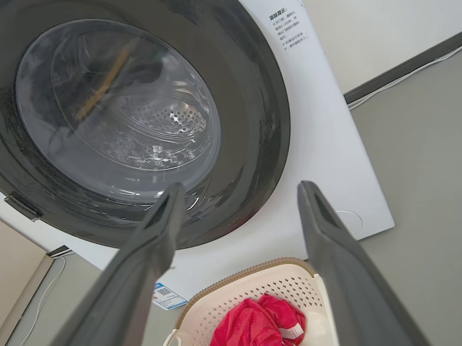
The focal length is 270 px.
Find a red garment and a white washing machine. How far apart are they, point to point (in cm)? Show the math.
Red garment: at (251, 325), depth: about 46.6 cm
White washing machine: at (105, 71), depth: about 39.0 cm
Difference across the image: about 46.7 cm
Depth difference = 46.6 - 39.0 = 7.6 cm
Distance = sqrt(difference across the image^2 + depth difference^2) = sqrt(46.7^2 + 7.6^2) = 47.3 cm
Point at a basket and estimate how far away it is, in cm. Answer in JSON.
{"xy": [283, 277], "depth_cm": 47.8}
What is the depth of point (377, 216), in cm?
50.0
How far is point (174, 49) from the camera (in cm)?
34.1
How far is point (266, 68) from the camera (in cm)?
32.0
